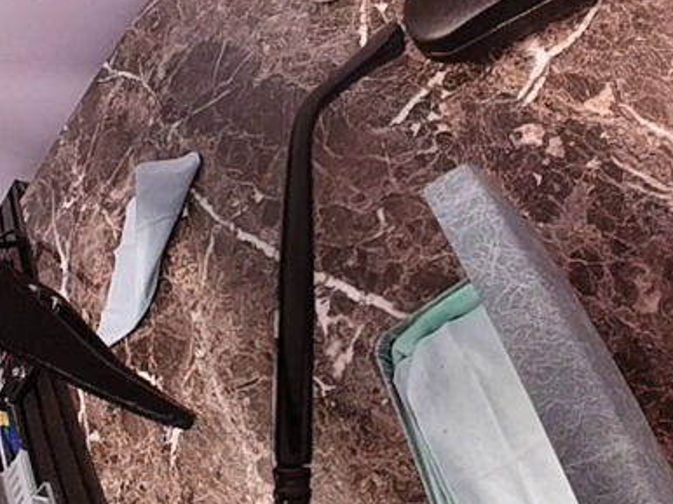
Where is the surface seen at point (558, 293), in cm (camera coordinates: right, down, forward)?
(5.7, 1.1, 14.6)

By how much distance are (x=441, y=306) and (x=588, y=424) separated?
117 millimetres

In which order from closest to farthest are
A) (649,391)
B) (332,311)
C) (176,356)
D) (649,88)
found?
(649,391)
(649,88)
(332,311)
(176,356)

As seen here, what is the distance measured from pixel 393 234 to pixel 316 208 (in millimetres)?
54

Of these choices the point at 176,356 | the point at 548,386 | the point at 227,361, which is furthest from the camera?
the point at 176,356

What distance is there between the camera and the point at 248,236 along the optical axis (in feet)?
1.15

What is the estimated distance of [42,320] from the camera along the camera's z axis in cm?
15.3

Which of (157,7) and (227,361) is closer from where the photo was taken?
(227,361)

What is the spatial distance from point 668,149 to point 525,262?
0.378 ft

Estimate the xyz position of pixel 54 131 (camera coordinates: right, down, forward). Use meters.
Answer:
(-0.349, -0.150, 0.678)

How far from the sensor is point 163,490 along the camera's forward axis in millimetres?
323

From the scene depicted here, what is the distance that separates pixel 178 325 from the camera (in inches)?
14.34

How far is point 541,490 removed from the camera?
7.83 inches

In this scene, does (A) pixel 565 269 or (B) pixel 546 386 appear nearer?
(B) pixel 546 386

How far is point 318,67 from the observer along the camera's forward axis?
36.3cm

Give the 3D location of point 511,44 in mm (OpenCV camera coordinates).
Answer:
(88, -102, 277)

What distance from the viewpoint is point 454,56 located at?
27.8 cm

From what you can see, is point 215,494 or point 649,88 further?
point 215,494

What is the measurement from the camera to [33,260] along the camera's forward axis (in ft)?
1.79

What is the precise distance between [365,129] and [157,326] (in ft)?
0.61

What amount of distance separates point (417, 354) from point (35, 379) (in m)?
0.37

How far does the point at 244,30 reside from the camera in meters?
0.43

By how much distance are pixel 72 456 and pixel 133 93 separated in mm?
326
